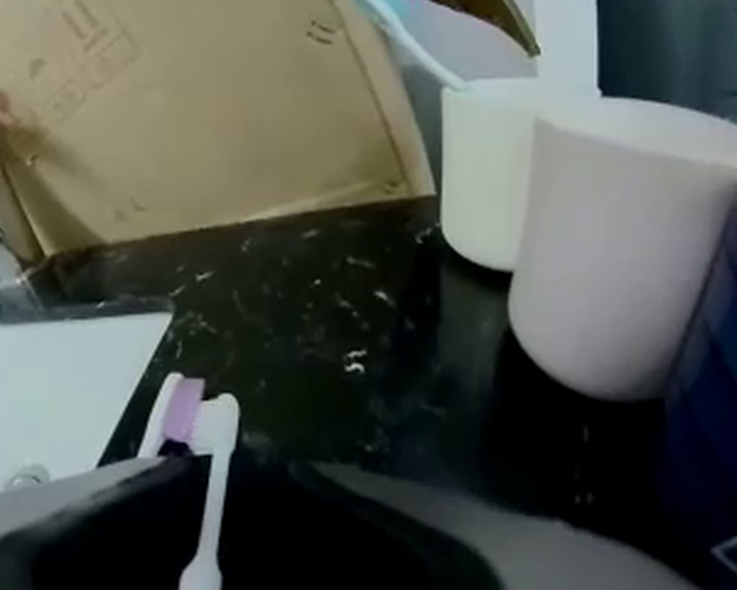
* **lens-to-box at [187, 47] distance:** 0.20 m
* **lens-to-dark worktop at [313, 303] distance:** 0.20 m
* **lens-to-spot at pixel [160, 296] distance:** 0.22 m
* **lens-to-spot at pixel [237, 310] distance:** 0.20 m
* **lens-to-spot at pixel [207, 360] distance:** 0.17 m
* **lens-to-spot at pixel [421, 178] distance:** 0.31 m
